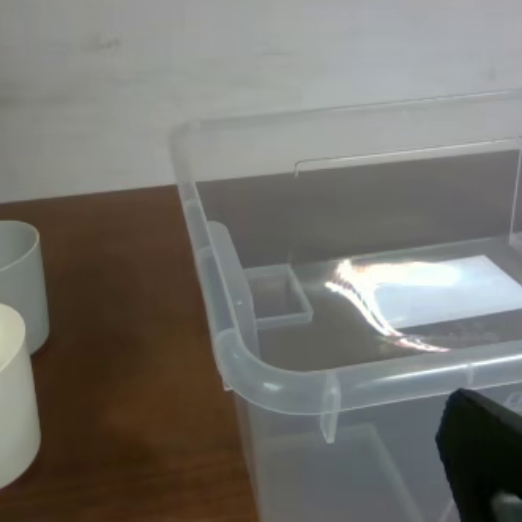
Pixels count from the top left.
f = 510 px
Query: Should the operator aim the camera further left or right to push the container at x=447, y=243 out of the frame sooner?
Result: left
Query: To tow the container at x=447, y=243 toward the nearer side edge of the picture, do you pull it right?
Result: yes
